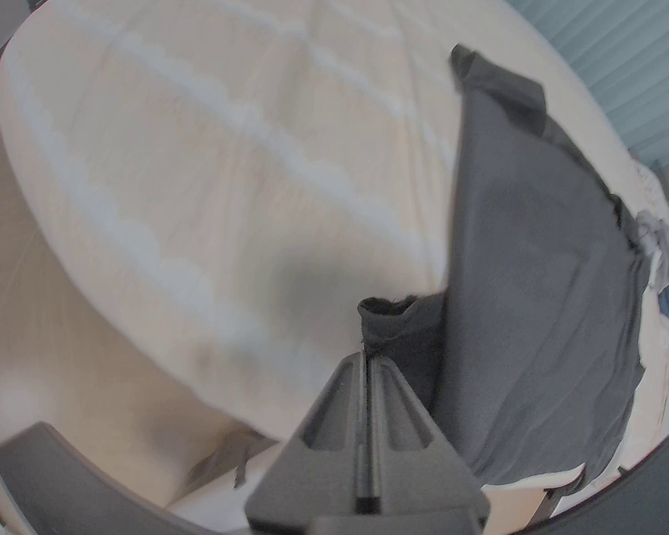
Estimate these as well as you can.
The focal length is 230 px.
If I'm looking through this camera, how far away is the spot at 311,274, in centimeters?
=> 9.6
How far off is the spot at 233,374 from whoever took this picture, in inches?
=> 3.5
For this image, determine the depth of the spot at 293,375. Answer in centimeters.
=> 9.1
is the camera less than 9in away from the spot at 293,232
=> yes
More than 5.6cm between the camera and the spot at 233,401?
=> yes
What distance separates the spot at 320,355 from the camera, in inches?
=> 3.7
